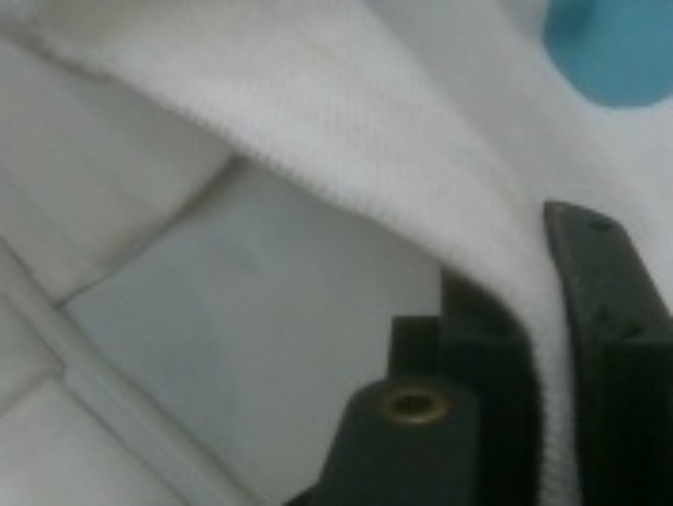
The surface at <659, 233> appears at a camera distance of 6.9 inches.
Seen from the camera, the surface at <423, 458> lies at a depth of 2.5 inches.
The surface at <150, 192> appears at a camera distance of 6.9 inches.
